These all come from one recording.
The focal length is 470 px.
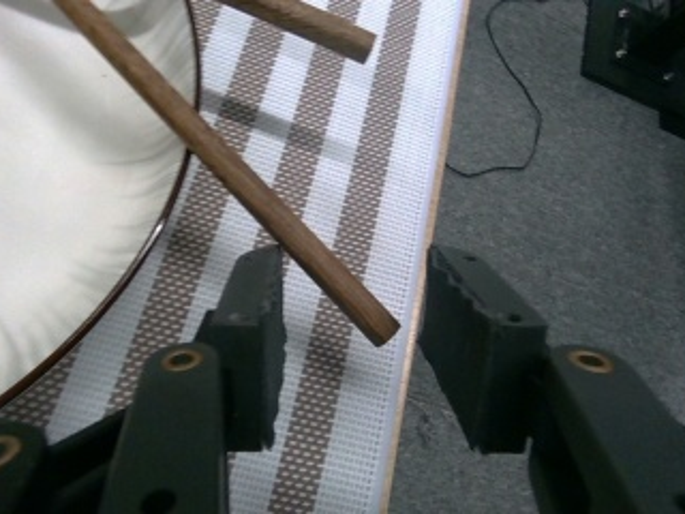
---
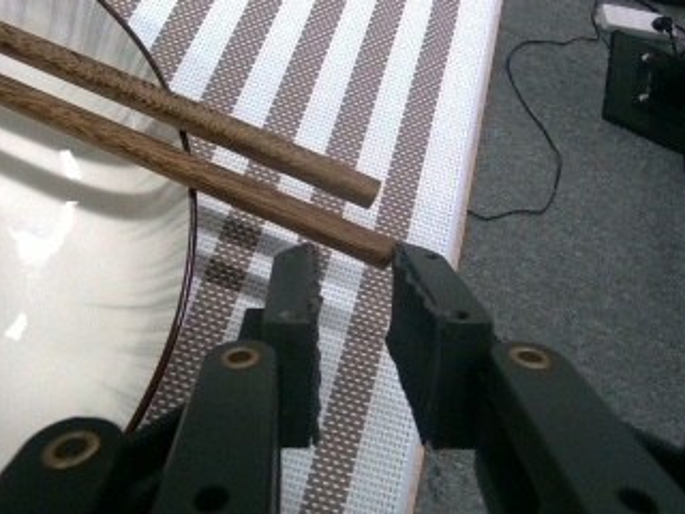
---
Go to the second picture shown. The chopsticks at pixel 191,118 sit 9.0 cm from the camera.
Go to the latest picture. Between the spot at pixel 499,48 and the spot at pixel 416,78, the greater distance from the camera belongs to the spot at pixel 499,48.
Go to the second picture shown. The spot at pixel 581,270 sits 98.2 cm from the camera.
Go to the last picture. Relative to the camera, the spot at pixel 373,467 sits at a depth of 12.8 cm.
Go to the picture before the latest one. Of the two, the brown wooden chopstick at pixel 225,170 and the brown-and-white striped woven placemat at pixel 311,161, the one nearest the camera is the brown wooden chopstick.
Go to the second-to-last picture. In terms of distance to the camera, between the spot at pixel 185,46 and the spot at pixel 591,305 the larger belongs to the spot at pixel 591,305.
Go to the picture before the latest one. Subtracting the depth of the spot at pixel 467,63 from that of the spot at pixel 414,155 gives -90.4 cm.
